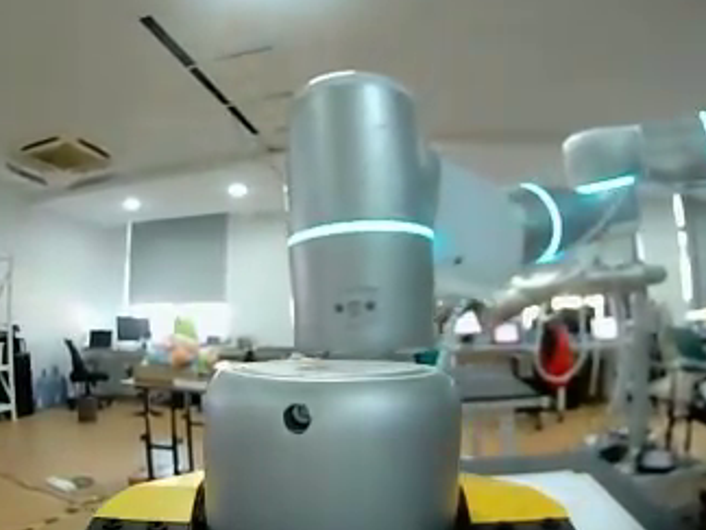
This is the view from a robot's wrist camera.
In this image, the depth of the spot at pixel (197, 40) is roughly 2.35 meters.
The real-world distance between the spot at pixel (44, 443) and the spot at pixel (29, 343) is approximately 1.88 meters.
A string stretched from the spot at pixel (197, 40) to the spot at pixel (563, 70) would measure 2.38 meters.
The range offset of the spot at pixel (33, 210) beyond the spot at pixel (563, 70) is 1.77 meters.
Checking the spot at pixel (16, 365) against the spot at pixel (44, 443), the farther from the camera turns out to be the spot at pixel (16, 365).
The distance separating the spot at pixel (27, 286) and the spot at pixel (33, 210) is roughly 0.92 meters.
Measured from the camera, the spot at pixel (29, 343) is 4.32 meters away.
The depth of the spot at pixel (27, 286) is 4.37 meters.
